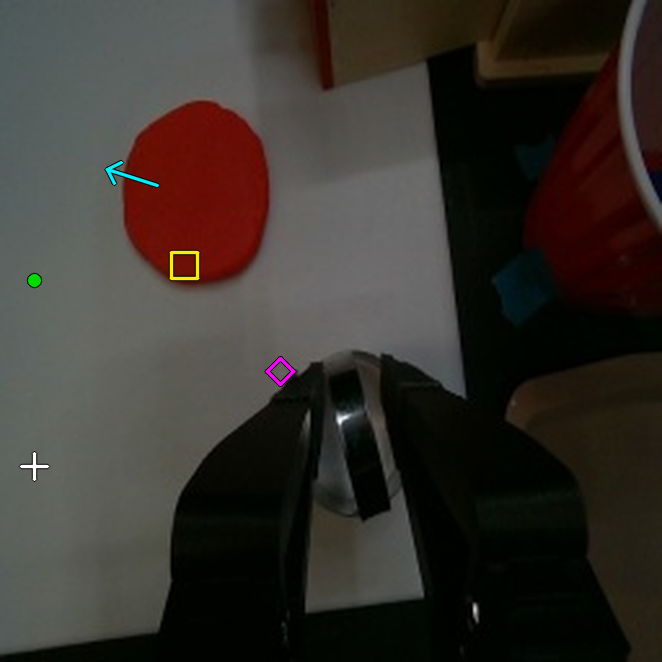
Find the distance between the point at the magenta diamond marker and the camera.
207 millimeters.
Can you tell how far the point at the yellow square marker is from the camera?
205 millimeters.
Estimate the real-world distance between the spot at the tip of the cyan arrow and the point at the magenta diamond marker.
130 millimeters.
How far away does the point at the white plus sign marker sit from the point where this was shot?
207 millimeters.
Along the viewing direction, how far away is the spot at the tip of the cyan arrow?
223 millimeters.
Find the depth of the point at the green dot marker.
218 millimeters.
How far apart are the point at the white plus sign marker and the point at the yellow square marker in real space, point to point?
111 millimeters.
